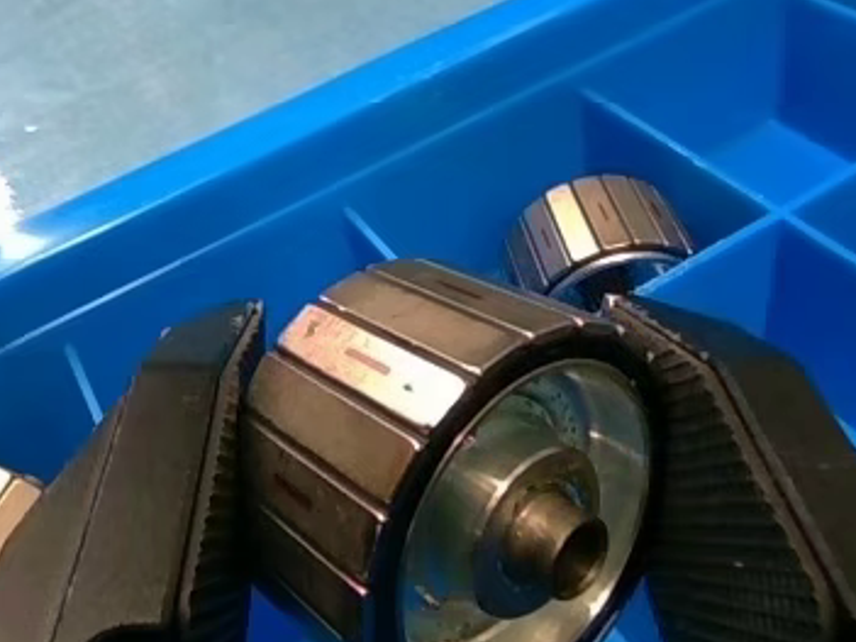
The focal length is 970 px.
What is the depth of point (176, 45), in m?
0.320
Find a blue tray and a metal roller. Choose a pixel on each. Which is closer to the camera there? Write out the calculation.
Blue tray: pixel (730, 62), depth: about 19.8 cm
Metal roller: pixel (447, 445), depth: about 7.0 cm
Comparison: 7.0 < 19.8
Closer: metal roller
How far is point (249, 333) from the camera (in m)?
0.090
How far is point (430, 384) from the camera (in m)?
0.073
